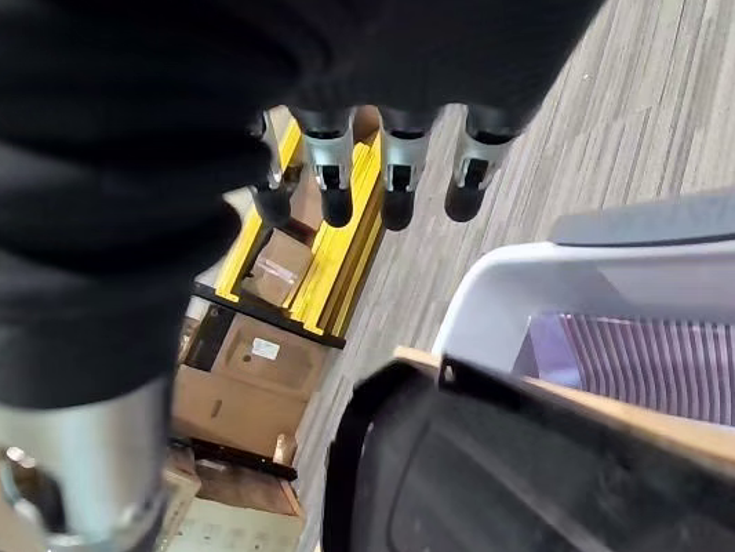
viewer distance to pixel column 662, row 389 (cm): 35
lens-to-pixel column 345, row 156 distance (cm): 17
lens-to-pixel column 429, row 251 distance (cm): 156
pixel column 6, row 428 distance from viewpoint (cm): 7
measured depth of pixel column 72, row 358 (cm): 6
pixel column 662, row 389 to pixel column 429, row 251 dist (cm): 122
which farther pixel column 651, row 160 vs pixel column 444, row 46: pixel column 651, row 160
